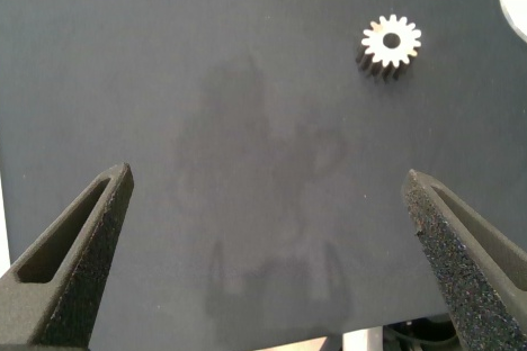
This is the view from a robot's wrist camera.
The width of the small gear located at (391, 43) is 4.8cm.
